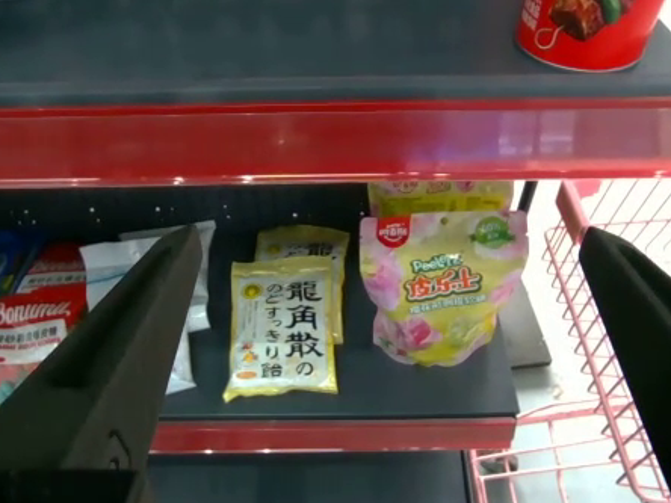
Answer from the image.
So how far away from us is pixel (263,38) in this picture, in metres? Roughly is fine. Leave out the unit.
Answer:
0.28
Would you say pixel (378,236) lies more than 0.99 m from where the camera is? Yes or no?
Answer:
no
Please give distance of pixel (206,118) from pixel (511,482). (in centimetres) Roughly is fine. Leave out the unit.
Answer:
98
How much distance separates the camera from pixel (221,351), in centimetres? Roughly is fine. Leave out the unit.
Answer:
64
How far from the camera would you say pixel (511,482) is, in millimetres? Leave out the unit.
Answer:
961
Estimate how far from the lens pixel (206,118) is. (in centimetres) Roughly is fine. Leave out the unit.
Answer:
25
